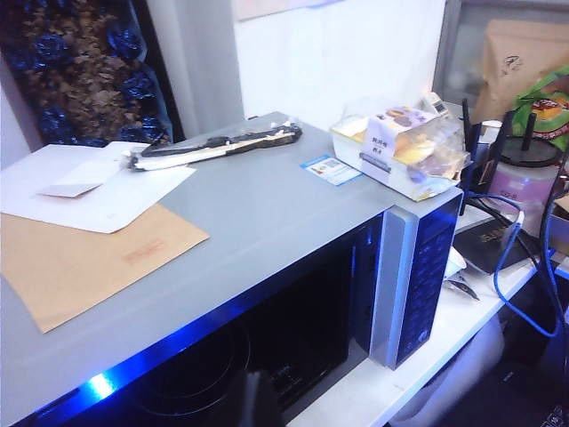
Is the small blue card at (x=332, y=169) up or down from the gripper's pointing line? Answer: down
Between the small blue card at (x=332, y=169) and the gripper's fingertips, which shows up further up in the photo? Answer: the small blue card at (x=332, y=169)
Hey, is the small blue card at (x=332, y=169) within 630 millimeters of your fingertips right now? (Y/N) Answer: Y
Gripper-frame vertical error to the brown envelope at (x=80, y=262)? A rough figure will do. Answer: down 5 inches
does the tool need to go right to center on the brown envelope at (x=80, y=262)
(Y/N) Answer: N
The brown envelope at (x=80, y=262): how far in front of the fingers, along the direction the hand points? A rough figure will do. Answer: 8 inches
